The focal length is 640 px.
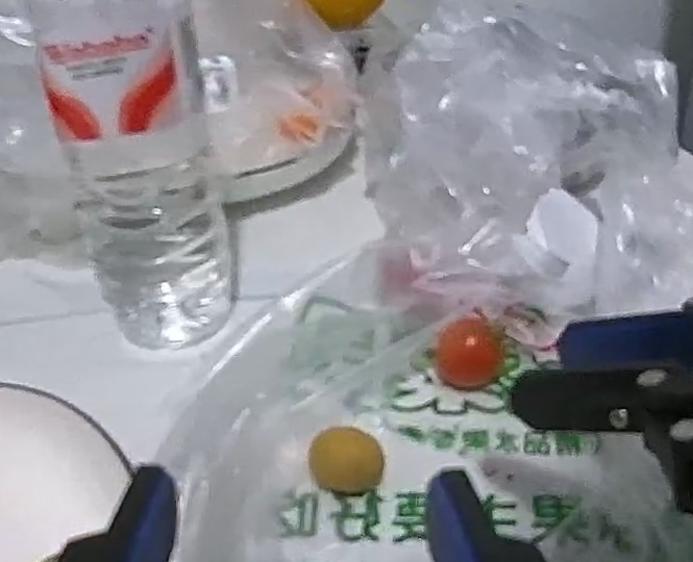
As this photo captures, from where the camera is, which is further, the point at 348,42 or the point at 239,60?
the point at 348,42

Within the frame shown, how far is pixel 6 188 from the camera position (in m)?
0.320

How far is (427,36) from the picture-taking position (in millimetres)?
270

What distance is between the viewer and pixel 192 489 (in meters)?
0.165

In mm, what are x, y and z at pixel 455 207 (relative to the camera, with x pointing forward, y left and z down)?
(283, -49, -33)

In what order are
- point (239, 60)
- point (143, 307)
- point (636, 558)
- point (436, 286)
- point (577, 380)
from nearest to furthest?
1. point (577, 380)
2. point (636, 558)
3. point (436, 286)
4. point (143, 307)
5. point (239, 60)

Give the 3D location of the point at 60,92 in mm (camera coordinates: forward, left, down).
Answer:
(217, 106, -73)

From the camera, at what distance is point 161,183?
24.5 cm

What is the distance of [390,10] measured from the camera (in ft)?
2.074

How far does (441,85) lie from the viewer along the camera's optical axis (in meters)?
0.269

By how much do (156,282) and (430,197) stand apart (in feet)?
0.416

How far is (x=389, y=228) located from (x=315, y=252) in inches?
3.09

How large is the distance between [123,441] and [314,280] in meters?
0.104

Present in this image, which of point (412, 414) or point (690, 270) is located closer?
point (412, 414)

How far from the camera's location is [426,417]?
256 millimetres

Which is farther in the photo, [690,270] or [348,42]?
[348,42]

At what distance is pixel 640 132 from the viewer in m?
0.267

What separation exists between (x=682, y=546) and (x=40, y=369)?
0.292 m

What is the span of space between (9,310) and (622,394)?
0.308 meters

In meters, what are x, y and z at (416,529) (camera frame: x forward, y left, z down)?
(0.215, -0.026, 0.088)

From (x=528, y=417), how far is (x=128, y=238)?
6.81 inches

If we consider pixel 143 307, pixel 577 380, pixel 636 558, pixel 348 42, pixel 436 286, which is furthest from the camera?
pixel 348 42

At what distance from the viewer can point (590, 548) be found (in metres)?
0.203
